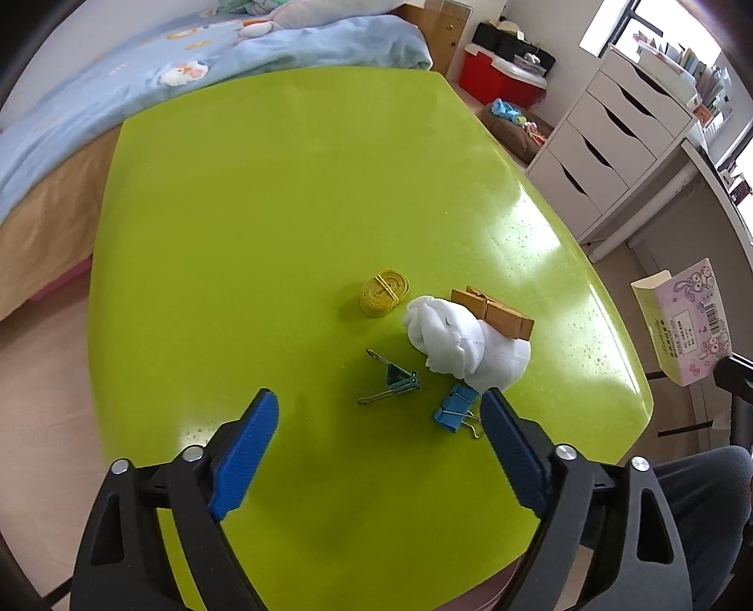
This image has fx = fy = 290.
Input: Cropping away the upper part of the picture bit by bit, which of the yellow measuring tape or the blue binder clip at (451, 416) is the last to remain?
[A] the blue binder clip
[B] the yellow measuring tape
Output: [A] the blue binder clip
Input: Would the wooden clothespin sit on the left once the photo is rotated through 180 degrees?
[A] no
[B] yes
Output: [B] yes
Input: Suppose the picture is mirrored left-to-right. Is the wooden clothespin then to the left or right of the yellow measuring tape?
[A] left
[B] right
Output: [A] left
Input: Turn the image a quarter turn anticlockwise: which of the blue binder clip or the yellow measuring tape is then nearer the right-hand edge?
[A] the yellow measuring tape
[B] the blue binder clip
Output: [B] the blue binder clip
